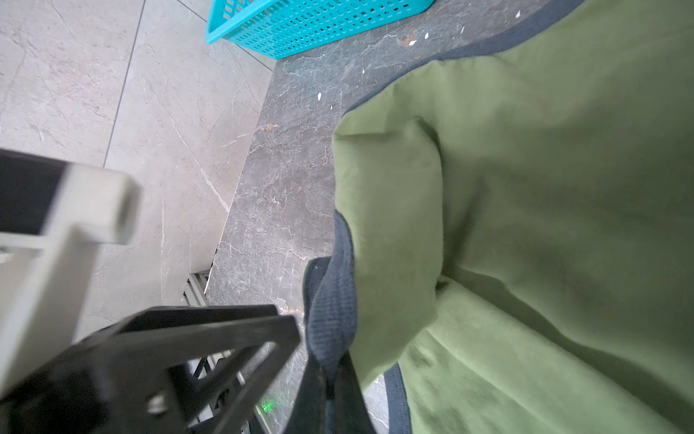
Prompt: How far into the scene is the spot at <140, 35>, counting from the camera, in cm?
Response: approx. 35.9 centimetres

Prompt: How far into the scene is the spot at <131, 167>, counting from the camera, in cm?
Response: approx. 40.3 centimetres

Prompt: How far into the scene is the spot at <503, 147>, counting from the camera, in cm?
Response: approx. 15.9 centimetres

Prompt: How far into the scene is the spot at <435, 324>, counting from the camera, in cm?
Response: approx. 15.7 centimetres

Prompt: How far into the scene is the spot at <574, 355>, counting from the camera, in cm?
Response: approx. 12.7 centimetres

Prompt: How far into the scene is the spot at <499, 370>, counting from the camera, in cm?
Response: approx. 13.4 centimetres

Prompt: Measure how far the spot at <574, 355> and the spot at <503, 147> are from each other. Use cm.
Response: approx. 11.6 centimetres

